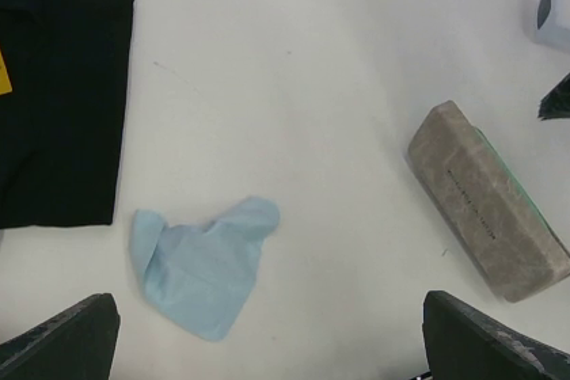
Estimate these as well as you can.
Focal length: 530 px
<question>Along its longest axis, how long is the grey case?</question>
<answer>15.7 centimeters</answer>
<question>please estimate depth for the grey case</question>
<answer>38.5 centimeters</answer>
